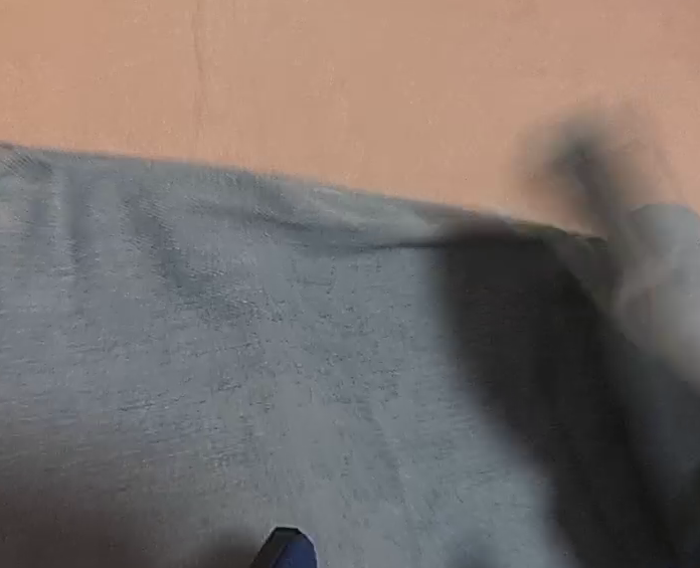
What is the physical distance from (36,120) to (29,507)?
0.11 metres

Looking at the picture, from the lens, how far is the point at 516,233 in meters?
0.21

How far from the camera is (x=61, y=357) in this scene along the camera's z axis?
13.8 centimetres

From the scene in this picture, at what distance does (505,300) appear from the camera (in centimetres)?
20.1

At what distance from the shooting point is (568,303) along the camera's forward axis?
0.21 meters

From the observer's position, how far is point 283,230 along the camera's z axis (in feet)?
0.52

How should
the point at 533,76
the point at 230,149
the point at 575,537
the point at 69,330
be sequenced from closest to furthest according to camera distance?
the point at 69,330, the point at 575,537, the point at 230,149, the point at 533,76

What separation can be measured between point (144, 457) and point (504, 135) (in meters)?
0.20

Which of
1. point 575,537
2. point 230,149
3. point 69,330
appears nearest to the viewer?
point 69,330

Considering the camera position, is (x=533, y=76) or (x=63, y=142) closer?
(x=63, y=142)

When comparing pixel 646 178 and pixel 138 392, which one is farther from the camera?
pixel 646 178

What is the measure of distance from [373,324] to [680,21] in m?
0.46

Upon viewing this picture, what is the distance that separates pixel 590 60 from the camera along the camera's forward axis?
332mm

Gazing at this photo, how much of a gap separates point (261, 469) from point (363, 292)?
0.202 feet

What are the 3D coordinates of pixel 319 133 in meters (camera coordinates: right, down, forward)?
(-0.012, -0.053, 0.215)

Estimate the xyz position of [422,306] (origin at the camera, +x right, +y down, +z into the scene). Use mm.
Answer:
(22, 7, 188)

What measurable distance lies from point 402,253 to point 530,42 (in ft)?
0.61

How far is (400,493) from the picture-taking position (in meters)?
0.16

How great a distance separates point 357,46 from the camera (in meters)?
0.25

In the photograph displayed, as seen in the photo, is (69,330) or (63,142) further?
(63,142)

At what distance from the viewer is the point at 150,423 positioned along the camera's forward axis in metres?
0.14

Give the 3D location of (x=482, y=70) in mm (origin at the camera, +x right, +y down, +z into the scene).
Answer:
(57, -102, 276)

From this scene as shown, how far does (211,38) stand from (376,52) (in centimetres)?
7.1
